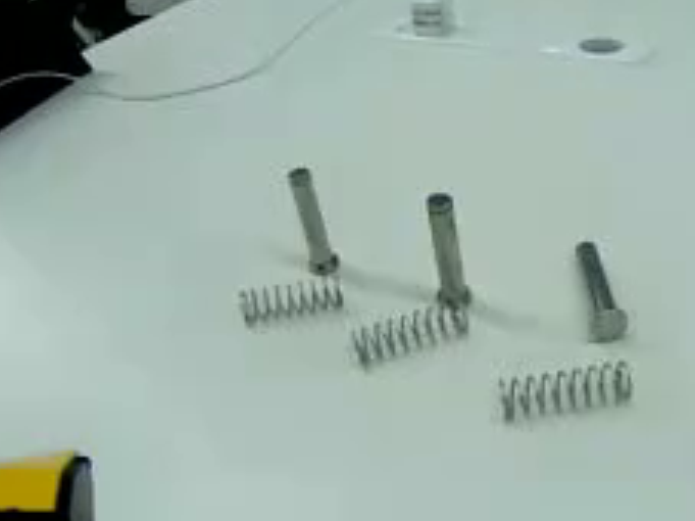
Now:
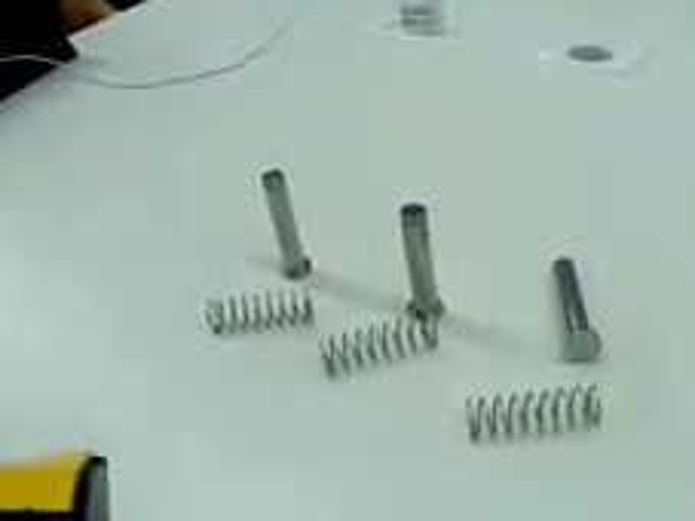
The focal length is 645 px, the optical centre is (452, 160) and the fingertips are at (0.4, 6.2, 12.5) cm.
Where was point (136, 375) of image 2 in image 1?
[165, 370]
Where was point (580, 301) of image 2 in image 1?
[605, 283]
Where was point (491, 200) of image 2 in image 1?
[508, 191]
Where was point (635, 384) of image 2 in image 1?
[664, 360]
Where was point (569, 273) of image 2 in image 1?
[592, 257]
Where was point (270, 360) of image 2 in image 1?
[300, 349]
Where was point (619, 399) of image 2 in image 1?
[649, 375]
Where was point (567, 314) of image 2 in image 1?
[593, 295]
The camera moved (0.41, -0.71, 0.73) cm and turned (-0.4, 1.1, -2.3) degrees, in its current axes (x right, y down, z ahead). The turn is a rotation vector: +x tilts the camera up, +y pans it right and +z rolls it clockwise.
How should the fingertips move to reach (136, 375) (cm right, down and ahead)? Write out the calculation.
In image 1: (165, 370)
Lens distortion: too large to triangulate
Estimated depth ≈ 26.5 cm
Right of the camera ≈ -14.8 cm
Down from the camera ≈ 10.1 cm
From the fingertips = (right, down, depth) - fingertips = (-14.8, 10.1, 26.5) - (0.4, 6.2, 12.5) = (-15.2, 3.9, 14.0) cm
Between the fingers? no
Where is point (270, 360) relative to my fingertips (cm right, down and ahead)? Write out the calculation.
In image 1: (300, 349)
Lens distortion: too large to triangulate
Estimated depth ≈ 27.4 cm
Right of the camera ≈ -8.2 cm
Down from the camera ≈ 9.0 cm
From the fingertips = (right, down, depth) - fingertips = (-8.2, 9.0, 27.4) - (0.4, 6.2, 12.5) = (-8.6, 2.8, 14.9) cm
Between the fingers? no
